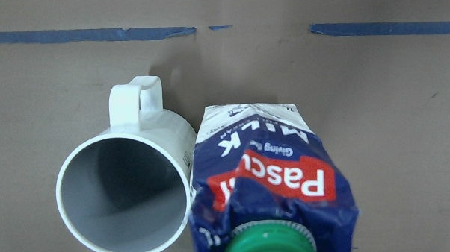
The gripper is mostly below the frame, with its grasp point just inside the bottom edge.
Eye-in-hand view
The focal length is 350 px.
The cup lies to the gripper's left.
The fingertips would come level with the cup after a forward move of 0.12 meters.
